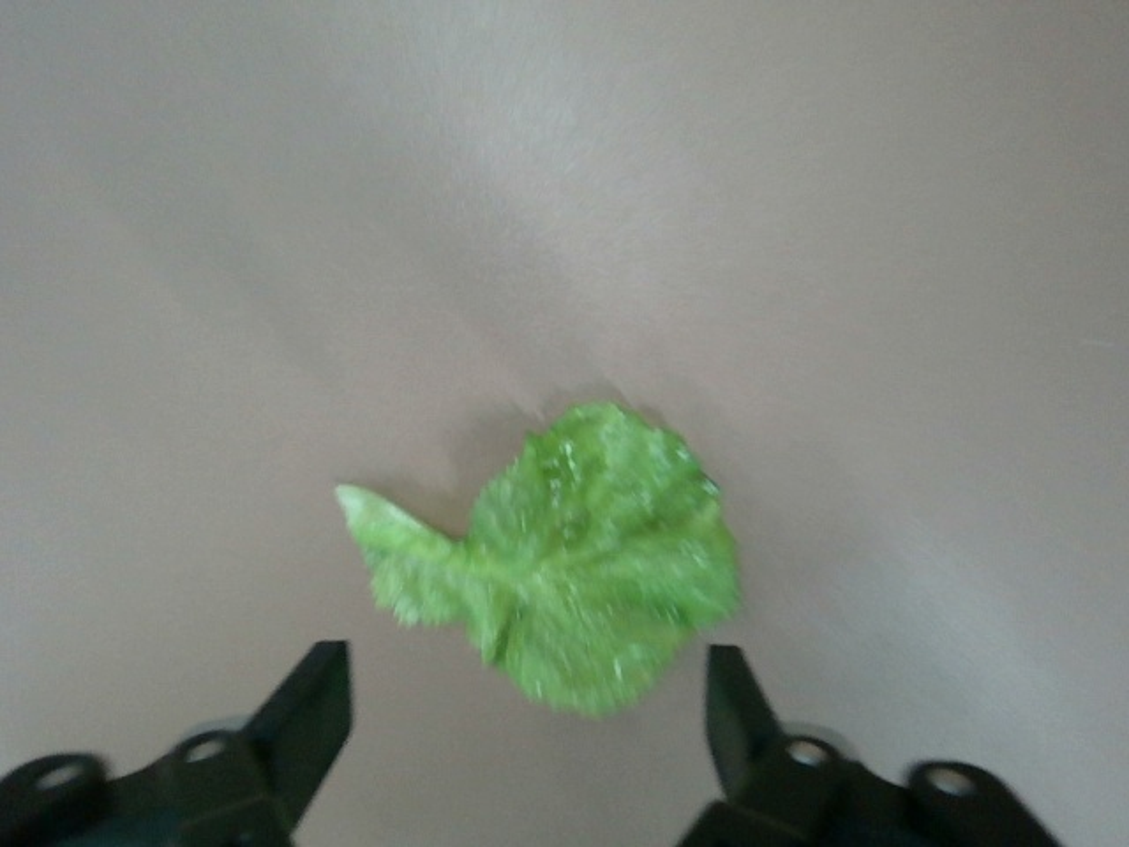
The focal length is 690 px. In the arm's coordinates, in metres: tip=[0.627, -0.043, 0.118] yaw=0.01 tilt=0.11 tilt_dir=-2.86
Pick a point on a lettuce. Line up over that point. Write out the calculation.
Lettuce: pixel (593, 556)
Going straight down, the gripper lands at: (576, 545)
Error right in the image: about 0.008 m
Error up in the image: about -0.005 m
Image right, in the arm's axes = (cos(yaw), sin(yaw)) = (cos(0.01), sin(0.01)) = (1.000, 0.010)
Image up, in the arm's axes = (-sin(yaw), cos(yaw)) = (-0.010, 1.000)
Move = error right * image right + error up * image up = 0.008 * (1.000, 0.010) + (-0.005) * (-0.010, 1.000) = (0.008, -0.005) m
New position = tip + move = (0.627, -0.043) + (0.008, -0.005) = (0.635, -0.048) m
Distance to move = sqrt(0.008^2 + (-0.005)^2) = 0.009 m
Lined up before moving (within 0.02 m)? 0.009 < 0.02, so yes
